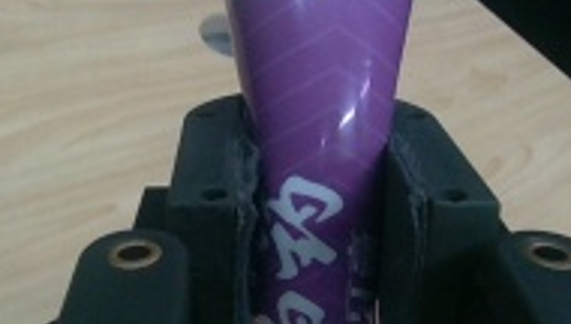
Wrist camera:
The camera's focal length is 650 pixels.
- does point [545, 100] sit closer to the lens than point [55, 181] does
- No.
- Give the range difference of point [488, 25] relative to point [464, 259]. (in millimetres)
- Approximately 483 mm.
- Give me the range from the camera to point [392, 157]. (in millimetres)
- Approximately 90 mm.
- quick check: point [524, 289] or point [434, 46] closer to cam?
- Point [524, 289].
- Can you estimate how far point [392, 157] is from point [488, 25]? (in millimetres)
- Approximately 512 mm.
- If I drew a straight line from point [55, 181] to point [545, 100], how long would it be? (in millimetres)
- Approximately 367 mm.
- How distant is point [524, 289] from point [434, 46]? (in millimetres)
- Approximately 467 mm.
